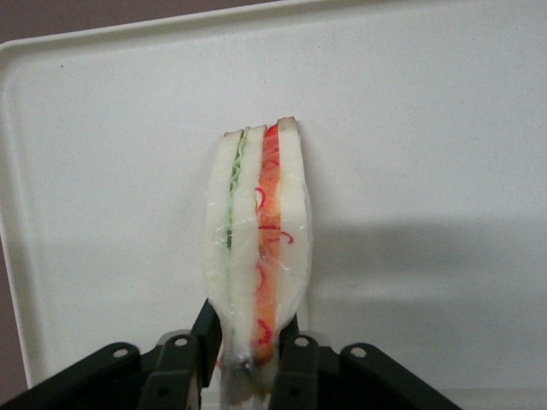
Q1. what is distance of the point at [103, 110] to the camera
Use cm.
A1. That's 21.7 cm.

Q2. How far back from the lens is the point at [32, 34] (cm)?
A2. About 21.8 cm.

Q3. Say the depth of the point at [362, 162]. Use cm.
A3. 20.3 cm, roughly.

